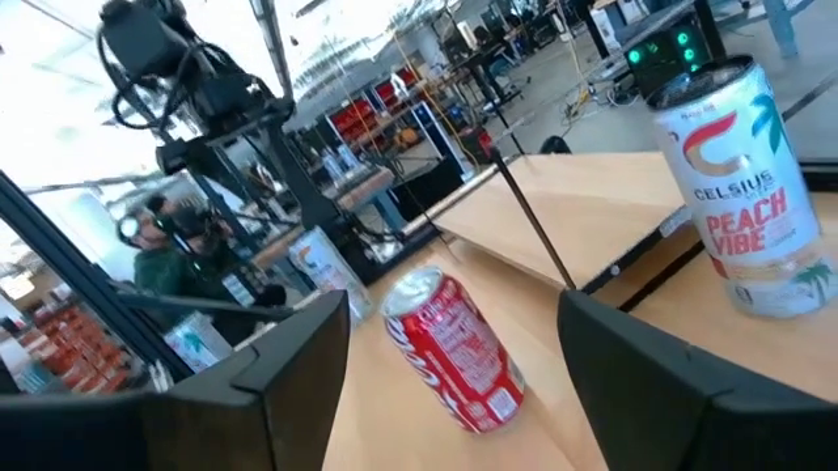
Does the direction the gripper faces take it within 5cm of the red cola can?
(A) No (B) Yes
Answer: (A) No
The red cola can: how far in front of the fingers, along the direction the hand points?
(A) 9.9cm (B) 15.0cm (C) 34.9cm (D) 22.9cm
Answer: (B) 15.0cm
